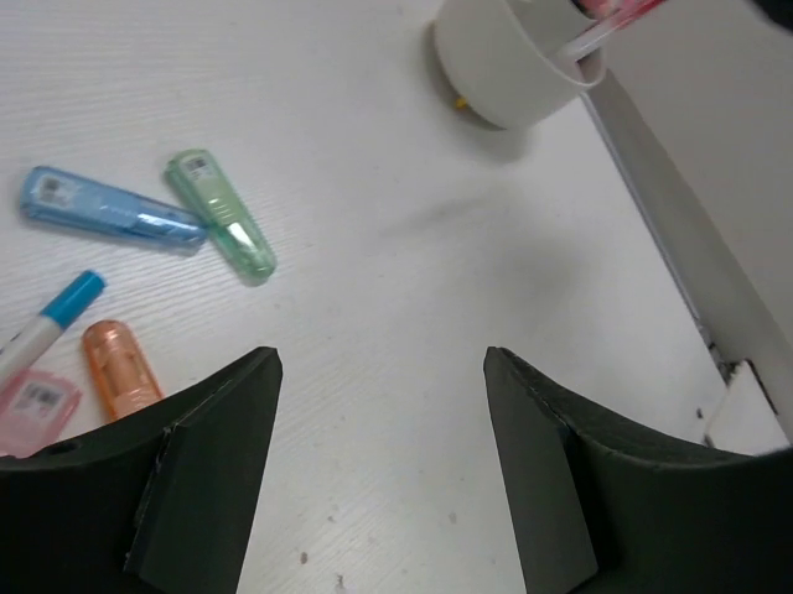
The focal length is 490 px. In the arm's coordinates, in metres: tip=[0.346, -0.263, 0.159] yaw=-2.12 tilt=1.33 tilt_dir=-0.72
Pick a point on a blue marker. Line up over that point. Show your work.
Blue marker: at (109, 208)
Going straight down, the gripper lands at: (238, 419)
Offset right in the image ≈ -0.082 m
Offset up in the image ≈ 0.096 m
Image right, in the arm's axes = (cos(yaw), sin(yaw)) = (cos(-2.12), sin(-2.12)) = (-0.522, -0.853)
Image up, in the arm's axes = (-sin(yaw), cos(yaw)) = (0.853, -0.522)
Move = offset right * image right + offset up * image up = -0.082 * (-0.522, -0.853) + 0.096 * (0.853, -0.522) = (0.125, 0.020) m
Goal = tip + move = (0.346, -0.263) + (0.125, 0.020) = (0.471, -0.243) m
Length of the move = sqrt(0.125^2 + 0.020^2) = 0.127 m
Lined up already (within 0.02 m)? 0.127 >= 0.02, so no
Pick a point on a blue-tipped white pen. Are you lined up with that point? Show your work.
Blue-tipped white pen: at (50, 317)
Going straight down, the gripper lands at: (238, 419)
Offset right in the image ≈ -0.094 m
Offset up in the image ≈ 0.037 m
Image right, in the arm's axes = (cos(yaw), sin(yaw)) = (cos(-2.12), sin(-2.12)) = (-0.522, -0.853)
Image up, in the arm's axes = (-sin(yaw), cos(yaw)) = (0.853, -0.522)
Move = offset right * image right + offset up * image up = -0.094 * (-0.522, -0.853) + 0.037 * (0.853, -0.522) = (0.081, 0.061) m
Goal = tip + move = (0.346, -0.263) + (0.081, 0.061) = (0.427, -0.202) m
Length of the move = sqrt(0.081^2 + 0.061^2) = 0.101 m
Lined up (within 0.02 m)? 0.101 >= 0.02, so no
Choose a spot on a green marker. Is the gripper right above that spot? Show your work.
Green marker: at (223, 232)
Going straight down, the gripper lands at: (238, 419)
Offset right in the image ≈ -0.025 m
Offset up in the image ≈ 0.103 m
Image right, in the arm's axes = (cos(yaw), sin(yaw)) = (cos(-2.12), sin(-2.12)) = (-0.522, -0.853)
Image up, in the arm's axes = (-sin(yaw), cos(yaw)) = (0.853, -0.522)
Move = offset right * image right + offset up * image up = -0.025 * (-0.522, -0.853) + 0.103 * (0.853, -0.522) = (0.101, -0.032) m
Goal = tip + move = (0.346, -0.263) + (0.101, -0.032) = (0.447, -0.295) m
Length of the move = sqrt(0.101^2 + (-0.032)^2) = 0.106 m
Lined up (within 0.02 m)? 0.106 >= 0.02, so no
